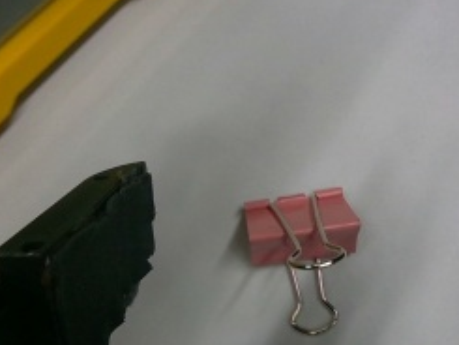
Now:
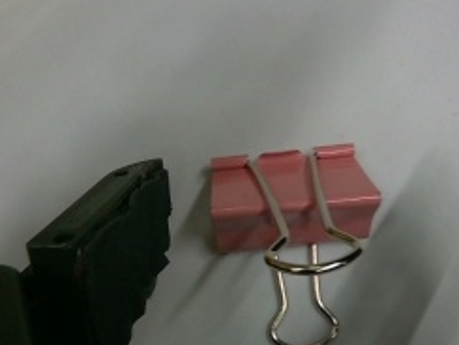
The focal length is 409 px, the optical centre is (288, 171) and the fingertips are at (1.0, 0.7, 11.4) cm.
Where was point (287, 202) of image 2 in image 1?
[298, 230]
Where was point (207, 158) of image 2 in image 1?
[240, 202]
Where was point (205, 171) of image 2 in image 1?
[240, 211]
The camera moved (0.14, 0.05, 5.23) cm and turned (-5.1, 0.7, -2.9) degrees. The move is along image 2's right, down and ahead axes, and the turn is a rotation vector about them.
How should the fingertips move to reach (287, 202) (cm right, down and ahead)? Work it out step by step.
In image 1: (298, 230)
Lens distortion: small
Corrected for the turn = (298, 230) rotated by (5.1, -0.7, 2.9) degrees = (291, 194)
Disparity in y = 194 - 202 = -8 px, too small to triangulate
Depth by eye ≈ 9.7 cm
Right of the camera = (x - centre x) × depth / focal length = (287 - 288) × 9.7 / 409 = 0.0 cm
Down from the camera = (y - centre y) × depth / focal length = (202 - 171) × 9.7 / 409 = 0.7 cm
From the fingertips = (right, down, depth) - fingertips = (0.0, 0.7, 9.7) - (1.0, 0.7, 11.4) = (-1.0, 0.0, -1.7) cm
Between the fingers? yes
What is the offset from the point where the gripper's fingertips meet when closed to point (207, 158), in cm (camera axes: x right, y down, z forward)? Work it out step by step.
In image 1: (240, 202)
Lens distortion: small
Corrected for the turn = (240, 202) rotated by (5.1, -0.7, 2.9) degrees = (234, 163)
Disparity in x = 234 - 207 = 27 px
Pixels from centre = 234 - 288 = -54 px
Depth = (focal length × move right - pixels from centre × move ahead) / disparity = (409 × 0.14 - (-54) × 5.23) / 27 = (57.26 - (-282.42)) / 27 = 339.68 / 27 = 12.6 cm
Right of the camera = (x - centre x) × depth / focal length = (207 - 288) × 12.6 / 409 = -2.5 cm
Down from the camera = (y - centre y) × depth / focal length = (158 - 171) × 12.6 / 409 = -0.4 cm
From the fingertips = (right, down, depth) - fingertips = (-2.5, -0.4, 12.6) - (1.0, 0.7, 11.4) = (-3.5, -1.1, 1.2) cm
Between the fingers? no
